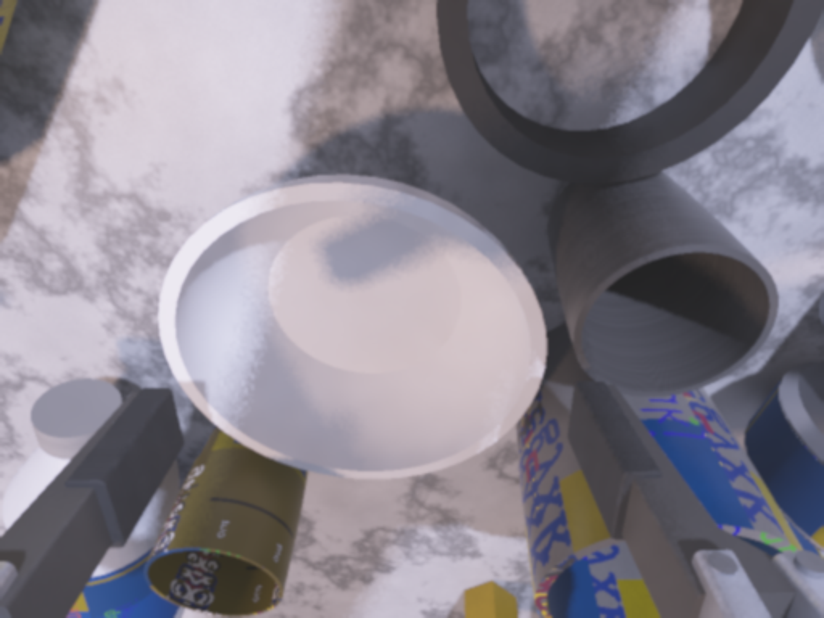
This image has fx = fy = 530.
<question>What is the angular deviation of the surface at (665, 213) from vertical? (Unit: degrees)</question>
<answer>2</answer>
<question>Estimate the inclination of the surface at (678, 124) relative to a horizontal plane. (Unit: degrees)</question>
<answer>90</answer>
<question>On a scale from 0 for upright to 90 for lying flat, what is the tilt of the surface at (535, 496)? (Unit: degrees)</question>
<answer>1</answer>
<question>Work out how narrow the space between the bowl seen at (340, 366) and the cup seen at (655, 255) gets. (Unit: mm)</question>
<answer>6</answer>
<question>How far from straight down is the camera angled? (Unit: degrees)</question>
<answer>37</answer>
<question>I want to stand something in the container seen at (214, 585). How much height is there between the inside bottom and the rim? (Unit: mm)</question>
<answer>73</answer>
